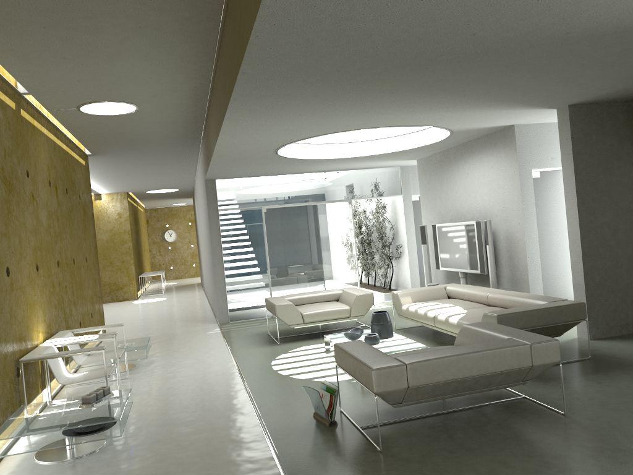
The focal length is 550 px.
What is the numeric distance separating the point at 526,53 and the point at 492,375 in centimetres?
237

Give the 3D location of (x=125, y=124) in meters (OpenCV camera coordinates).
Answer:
(-2.69, -1.59, 7.72)

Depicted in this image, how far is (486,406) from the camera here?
445cm

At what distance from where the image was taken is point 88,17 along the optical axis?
4.11 m

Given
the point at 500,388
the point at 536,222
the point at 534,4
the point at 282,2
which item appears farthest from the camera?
the point at 536,222

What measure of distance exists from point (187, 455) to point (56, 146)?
5091mm

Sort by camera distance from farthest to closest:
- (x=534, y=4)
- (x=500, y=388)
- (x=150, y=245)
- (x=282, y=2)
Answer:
(x=150, y=245), (x=500, y=388), (x=534, y=4), (x=282, y=2)

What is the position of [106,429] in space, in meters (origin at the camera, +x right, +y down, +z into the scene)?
(-1.59, 1.45, 4.15)

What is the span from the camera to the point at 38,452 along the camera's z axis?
435 centimetres

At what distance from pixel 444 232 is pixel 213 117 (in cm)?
436

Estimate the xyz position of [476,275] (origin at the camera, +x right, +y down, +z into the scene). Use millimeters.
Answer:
(2511, 595, 8581)

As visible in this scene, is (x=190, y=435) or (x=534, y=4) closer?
(x=534, y=4)

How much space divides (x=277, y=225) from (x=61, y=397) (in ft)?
17.4

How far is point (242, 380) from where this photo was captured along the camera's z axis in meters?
5.98

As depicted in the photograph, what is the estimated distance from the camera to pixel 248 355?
725 centimetres

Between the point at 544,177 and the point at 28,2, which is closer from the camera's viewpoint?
the point at 28,2

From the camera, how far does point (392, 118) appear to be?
6.04 meters

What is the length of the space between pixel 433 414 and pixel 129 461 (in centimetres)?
234

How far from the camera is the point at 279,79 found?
410 centimetres

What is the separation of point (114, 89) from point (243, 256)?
488 centimetres

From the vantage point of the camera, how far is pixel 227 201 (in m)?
10.3

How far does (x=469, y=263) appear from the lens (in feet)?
27.3

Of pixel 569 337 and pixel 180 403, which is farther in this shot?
pixel 569 337
